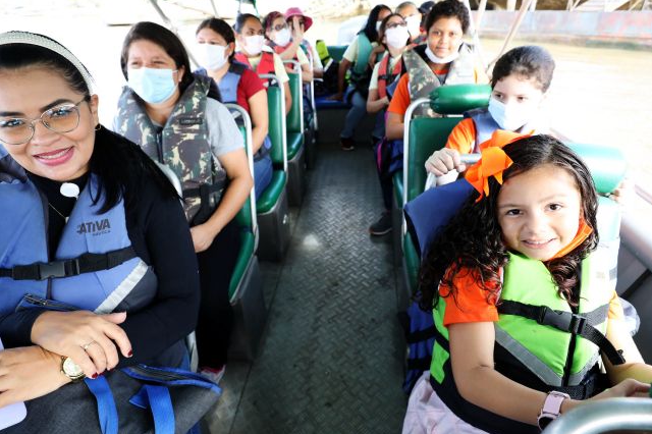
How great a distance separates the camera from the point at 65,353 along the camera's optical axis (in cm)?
92

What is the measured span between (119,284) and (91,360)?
0.70 feet

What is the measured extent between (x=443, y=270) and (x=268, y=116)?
227 cm

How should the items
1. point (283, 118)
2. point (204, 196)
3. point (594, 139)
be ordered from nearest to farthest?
point (204, 196) → point (283, 118) → point (594, 139)

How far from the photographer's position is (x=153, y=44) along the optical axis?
178 centimetres

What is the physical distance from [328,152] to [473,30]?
2461 mm

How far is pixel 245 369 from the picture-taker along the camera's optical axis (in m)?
2.13

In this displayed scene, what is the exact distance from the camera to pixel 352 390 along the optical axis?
79.4 inches

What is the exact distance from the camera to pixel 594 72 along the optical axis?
33.7ft

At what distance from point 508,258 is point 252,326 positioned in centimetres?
139

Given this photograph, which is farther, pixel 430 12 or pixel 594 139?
pixel 594 139

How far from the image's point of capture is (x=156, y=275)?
3.97 feet

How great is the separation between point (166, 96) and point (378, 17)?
13.8ft

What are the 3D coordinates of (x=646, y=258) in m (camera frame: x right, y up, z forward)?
(1.35, -0.17, 1.83)

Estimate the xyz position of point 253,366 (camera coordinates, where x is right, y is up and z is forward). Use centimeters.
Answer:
(-38, -77, 215)

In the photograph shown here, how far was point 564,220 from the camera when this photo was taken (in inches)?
43.4

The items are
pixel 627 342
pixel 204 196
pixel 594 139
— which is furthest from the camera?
pixel 594 139

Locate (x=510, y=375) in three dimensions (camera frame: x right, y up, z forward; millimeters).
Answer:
(511, -440, 1187)

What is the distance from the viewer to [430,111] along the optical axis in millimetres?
2766

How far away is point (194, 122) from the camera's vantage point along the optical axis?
73.2 inches

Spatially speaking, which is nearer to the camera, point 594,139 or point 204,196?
point 204,196

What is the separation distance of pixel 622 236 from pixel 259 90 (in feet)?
7.47

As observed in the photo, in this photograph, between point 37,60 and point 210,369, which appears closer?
point 37,60
